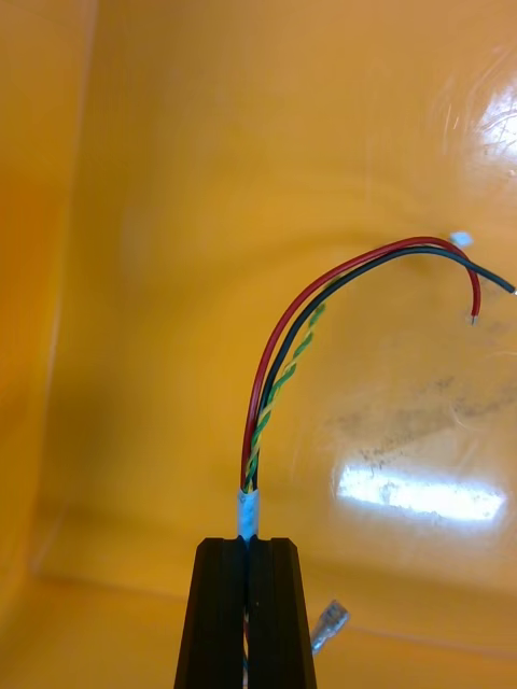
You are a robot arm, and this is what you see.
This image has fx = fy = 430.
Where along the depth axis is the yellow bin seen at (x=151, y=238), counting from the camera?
12.3 centimeters
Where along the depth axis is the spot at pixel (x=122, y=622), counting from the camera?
17.2 centimeters
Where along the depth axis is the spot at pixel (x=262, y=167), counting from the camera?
11.6 centimeters
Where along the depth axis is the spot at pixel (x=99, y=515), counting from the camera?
16.5 centimeters
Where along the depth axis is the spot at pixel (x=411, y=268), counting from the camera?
12.9 centimeters
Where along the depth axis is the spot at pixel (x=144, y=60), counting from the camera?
10.6 centimeters
